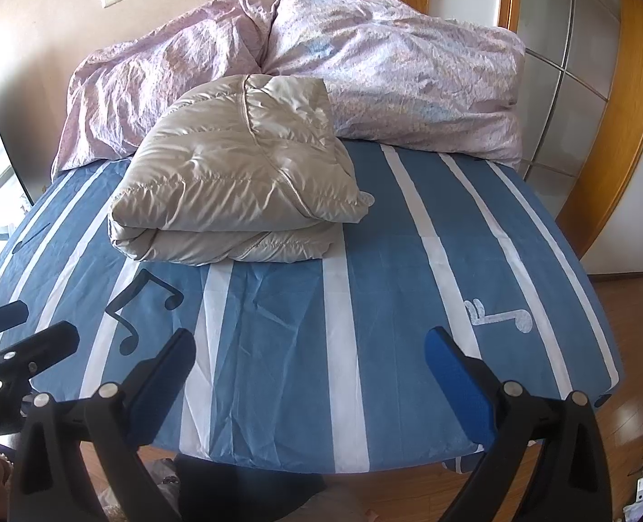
For point <390, 65> and point <176, 408>, which is farther from the camera? point <390, 65>
For point <188, 212> and point <519, 283>, which is farther from the camera? point <519, 283>
For point <314, 313> and point <86, 229>, which is farther from the camera? point <86, 229>
Length of the straight line joining point <86, 229> and point <519, 283>? Use meters. 0.676
Depth estimate for point <173, 249>, please. Use meters. 0.268
